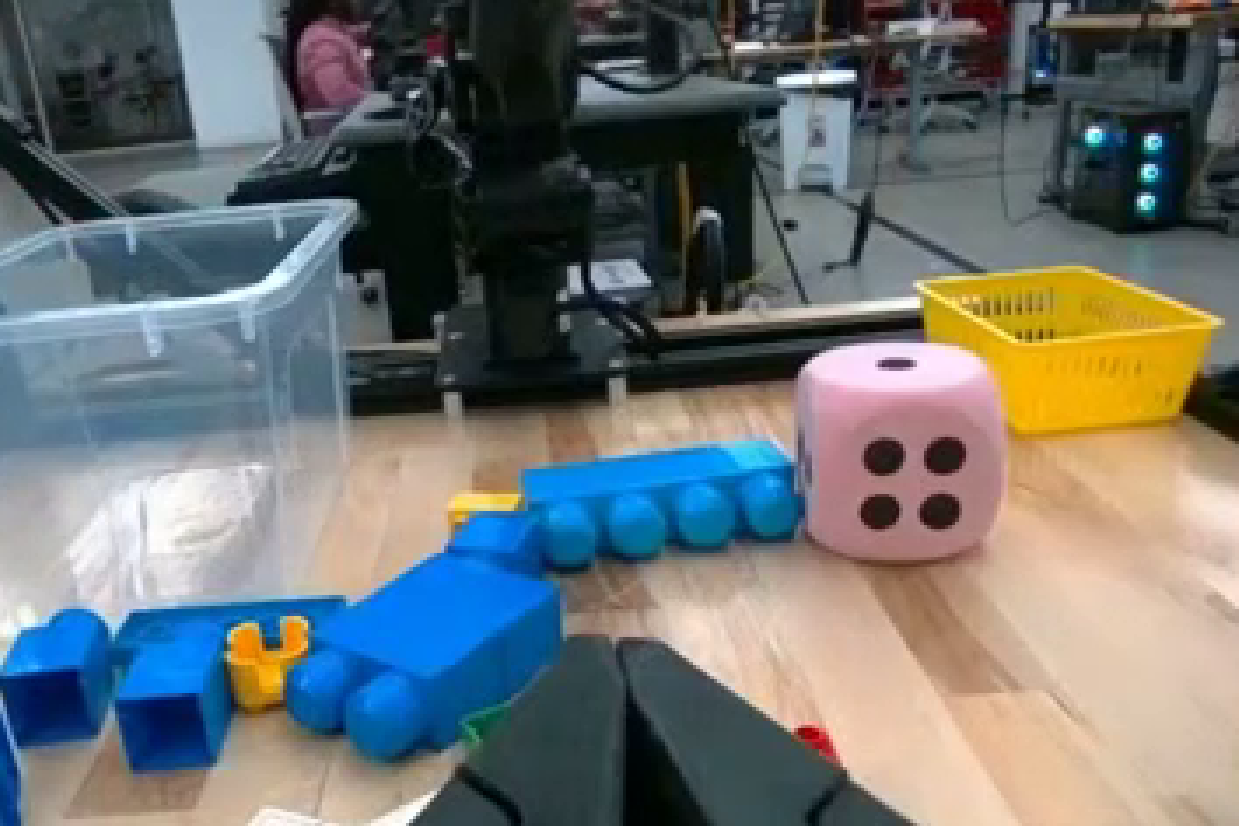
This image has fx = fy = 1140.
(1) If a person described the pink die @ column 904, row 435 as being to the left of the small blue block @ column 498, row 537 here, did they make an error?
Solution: yes
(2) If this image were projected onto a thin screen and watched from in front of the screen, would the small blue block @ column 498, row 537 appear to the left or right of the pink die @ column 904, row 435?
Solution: left
